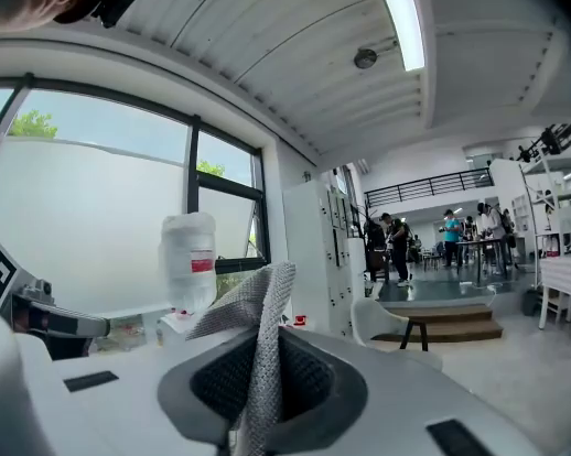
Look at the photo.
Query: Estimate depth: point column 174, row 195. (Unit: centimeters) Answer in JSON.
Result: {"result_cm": 121.9}
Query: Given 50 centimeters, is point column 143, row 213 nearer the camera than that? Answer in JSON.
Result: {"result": false}
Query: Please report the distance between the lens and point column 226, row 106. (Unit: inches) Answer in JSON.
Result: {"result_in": 56.9}
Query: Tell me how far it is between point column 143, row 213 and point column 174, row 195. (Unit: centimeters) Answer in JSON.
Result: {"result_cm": 30.1}
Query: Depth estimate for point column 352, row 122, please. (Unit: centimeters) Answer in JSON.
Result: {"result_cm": 220.7}
